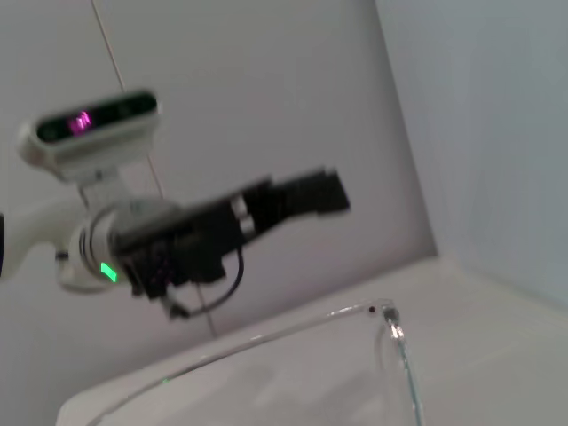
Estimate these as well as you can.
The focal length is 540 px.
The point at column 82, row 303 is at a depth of 67 cm.
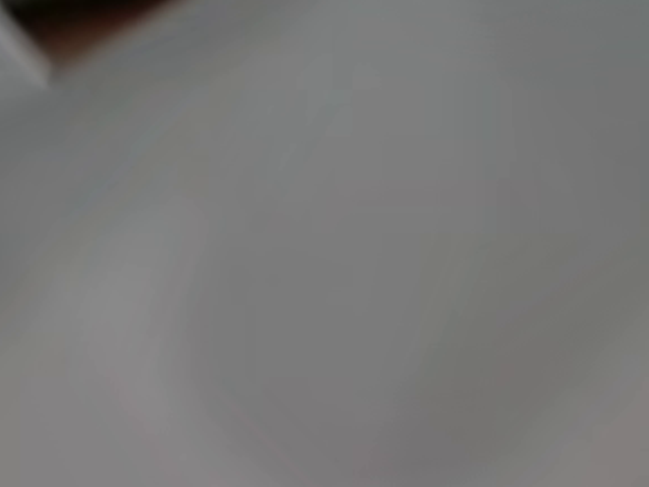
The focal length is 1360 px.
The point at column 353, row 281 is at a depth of 29 cm.
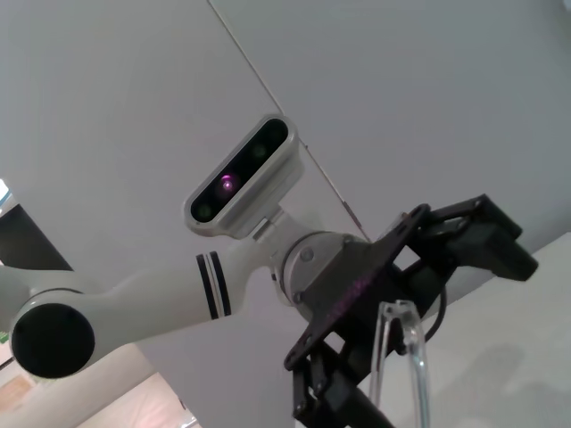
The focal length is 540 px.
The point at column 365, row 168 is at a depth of 68 cm.
